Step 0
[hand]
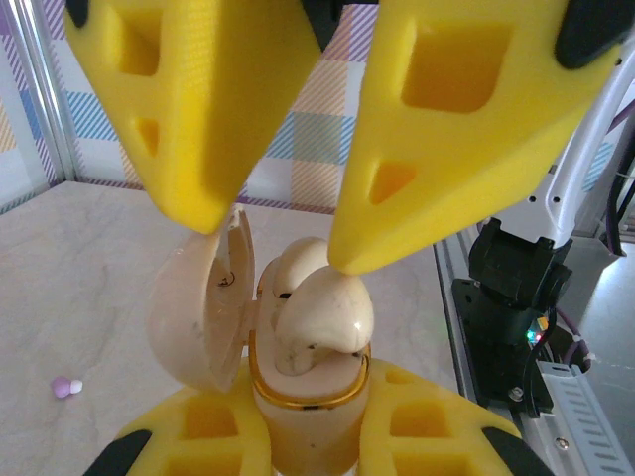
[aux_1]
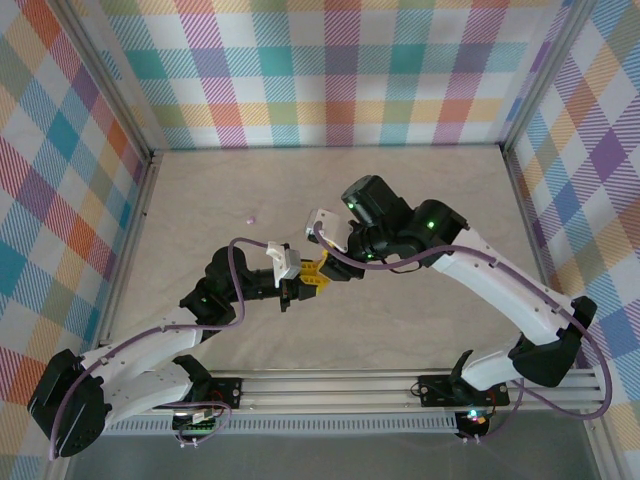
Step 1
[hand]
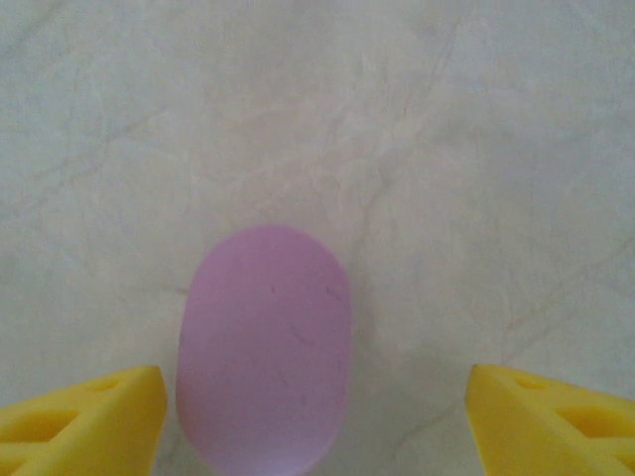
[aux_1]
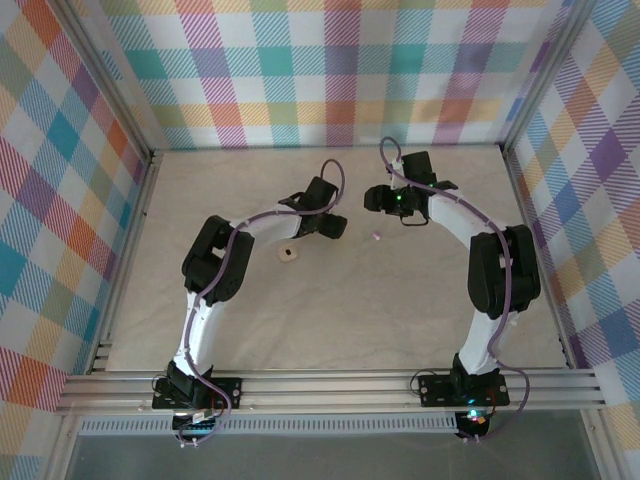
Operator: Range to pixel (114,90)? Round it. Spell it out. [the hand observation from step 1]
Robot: thirteen centimetres
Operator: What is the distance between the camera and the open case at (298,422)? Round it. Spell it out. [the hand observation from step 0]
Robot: six centimetres
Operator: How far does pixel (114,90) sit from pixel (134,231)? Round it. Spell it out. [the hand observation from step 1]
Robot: five centimetres
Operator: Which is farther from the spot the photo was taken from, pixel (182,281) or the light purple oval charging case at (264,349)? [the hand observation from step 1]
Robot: pixel (182,281)
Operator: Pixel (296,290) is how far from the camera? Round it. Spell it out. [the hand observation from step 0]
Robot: seven centimetres
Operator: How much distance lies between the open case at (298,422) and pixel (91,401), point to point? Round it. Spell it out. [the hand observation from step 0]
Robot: thirty-seven centimetres
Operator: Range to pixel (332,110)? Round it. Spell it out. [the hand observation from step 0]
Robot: sixty-seven centimetres
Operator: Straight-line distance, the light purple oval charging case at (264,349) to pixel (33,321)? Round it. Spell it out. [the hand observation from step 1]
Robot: eight centimetres
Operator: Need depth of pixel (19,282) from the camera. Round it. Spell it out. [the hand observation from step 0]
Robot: forty-nine centimetres
